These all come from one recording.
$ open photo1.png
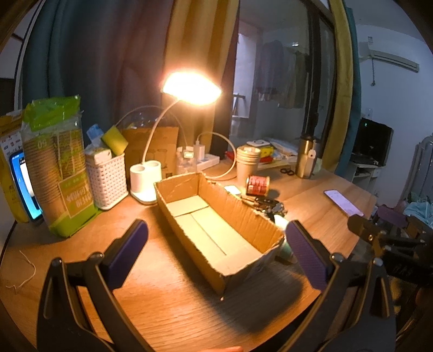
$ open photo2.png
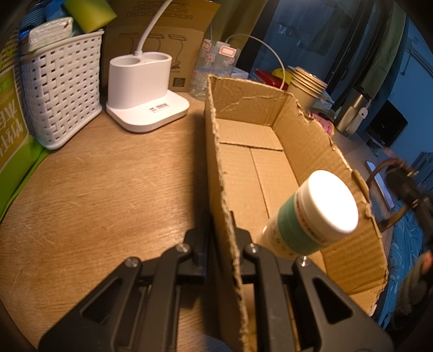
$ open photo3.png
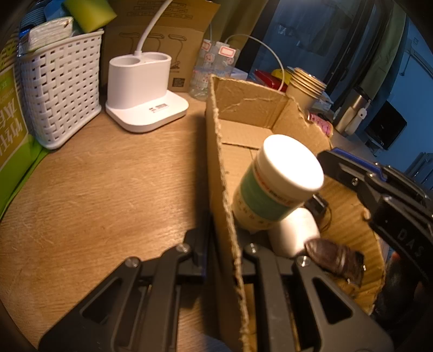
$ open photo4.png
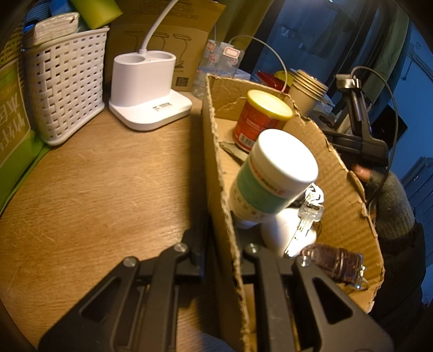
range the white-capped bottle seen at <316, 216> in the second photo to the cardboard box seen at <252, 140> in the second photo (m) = 0.162
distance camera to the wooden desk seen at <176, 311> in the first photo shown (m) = 0.163
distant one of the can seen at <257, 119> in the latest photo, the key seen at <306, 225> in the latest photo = can
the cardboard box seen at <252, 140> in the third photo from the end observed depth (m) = 0.215
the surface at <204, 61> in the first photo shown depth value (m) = 0.493
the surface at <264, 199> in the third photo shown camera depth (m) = 0.087
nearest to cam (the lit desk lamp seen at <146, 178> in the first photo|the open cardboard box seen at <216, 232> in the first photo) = open cardboard box
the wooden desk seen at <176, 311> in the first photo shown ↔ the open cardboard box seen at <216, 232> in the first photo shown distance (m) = 0.178
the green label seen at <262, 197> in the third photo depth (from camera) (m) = 0.087
